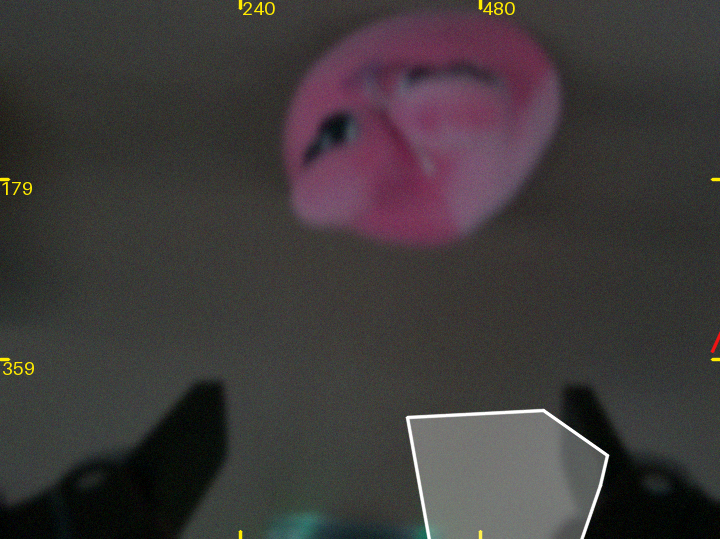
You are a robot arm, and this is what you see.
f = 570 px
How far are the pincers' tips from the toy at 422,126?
12.6 cm
